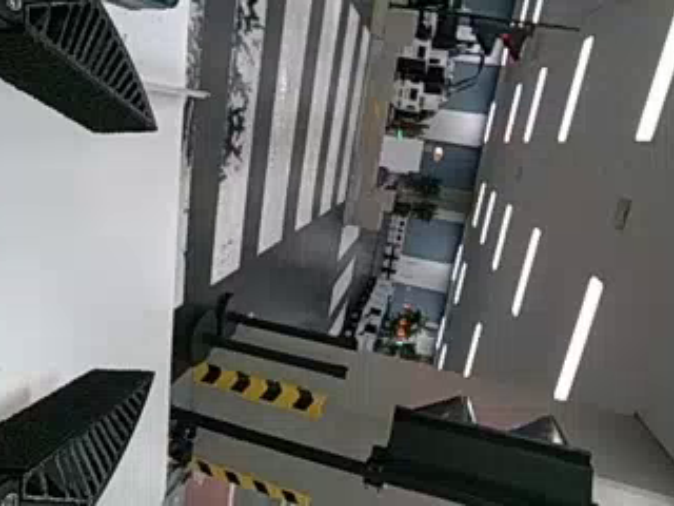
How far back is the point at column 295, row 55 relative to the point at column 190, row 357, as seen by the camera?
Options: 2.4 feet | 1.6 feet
2.4 feet
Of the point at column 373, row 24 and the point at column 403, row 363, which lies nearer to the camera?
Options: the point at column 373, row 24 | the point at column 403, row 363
the point at column 403, row 363
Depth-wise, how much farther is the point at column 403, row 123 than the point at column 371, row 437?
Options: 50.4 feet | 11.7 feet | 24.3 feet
24.3 feet
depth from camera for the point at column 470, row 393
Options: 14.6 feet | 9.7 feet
9.7 feet
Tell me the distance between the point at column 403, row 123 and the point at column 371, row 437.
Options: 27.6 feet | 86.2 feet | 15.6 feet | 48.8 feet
27.6 feet
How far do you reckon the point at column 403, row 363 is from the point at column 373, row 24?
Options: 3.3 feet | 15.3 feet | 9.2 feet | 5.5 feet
15.3 feet
